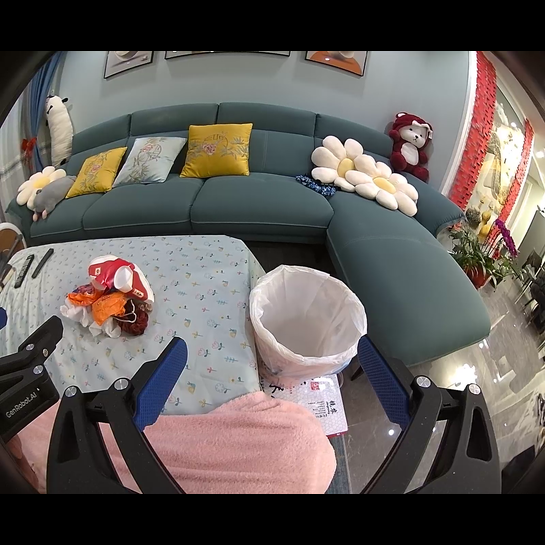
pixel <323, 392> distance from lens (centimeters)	55.5
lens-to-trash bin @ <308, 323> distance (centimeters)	60.9
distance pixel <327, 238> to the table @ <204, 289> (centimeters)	72.9
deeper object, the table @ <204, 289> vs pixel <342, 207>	pixel <342, 207>
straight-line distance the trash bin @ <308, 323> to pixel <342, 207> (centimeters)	70.6
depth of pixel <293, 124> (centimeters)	121.9
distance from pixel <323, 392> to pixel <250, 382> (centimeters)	32.8
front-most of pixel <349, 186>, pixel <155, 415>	pixel <155, 415>
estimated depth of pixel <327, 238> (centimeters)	101.5
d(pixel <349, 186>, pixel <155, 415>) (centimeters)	142.7
